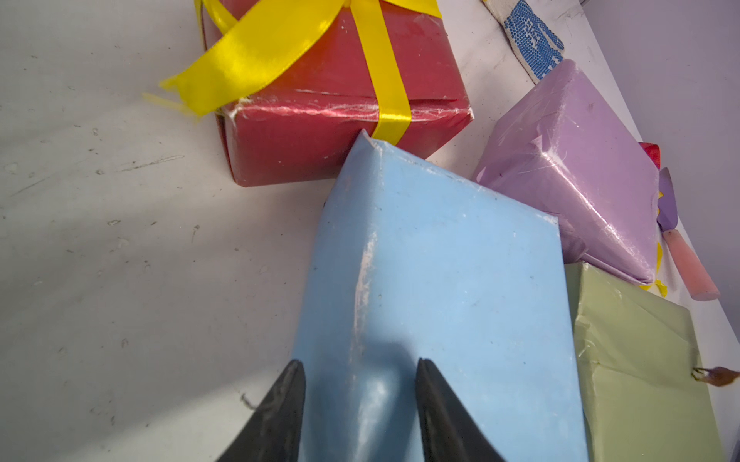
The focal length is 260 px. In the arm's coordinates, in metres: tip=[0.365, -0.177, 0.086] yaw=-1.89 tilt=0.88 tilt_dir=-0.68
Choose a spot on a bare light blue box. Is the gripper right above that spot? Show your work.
Bare light blue box: at (433, 280)
Spot straight below the gripper: (364, 374)
Error right in the image ≈ 0.027 m
Error up in the image ≈ 0.032 m
Image right, in the arm's axes = (cos(yaw), sin(yaw)) = (cos(-1.89), sin(-1.89)) = (-0.314, -0.949)
Image up, in the arm's axes = (-sin(yaw), cos(yaw)) = (0.949, -0.314)
Move = error right × image right + error up × image up = 0.027 × (-0.314, -0.949) + 0.032 × (0.949, -0.314) = (0.022, -0.036) m
New position = tip + move = (0.365, -0.177) + (0.022, -0.036) = (0.387, -0.213) m
Distance to move = √(0.022² + (-0.036)²) = 0.042 m
Lined up (within 0.02 m)? 0.042 ≥ 0.02, so no
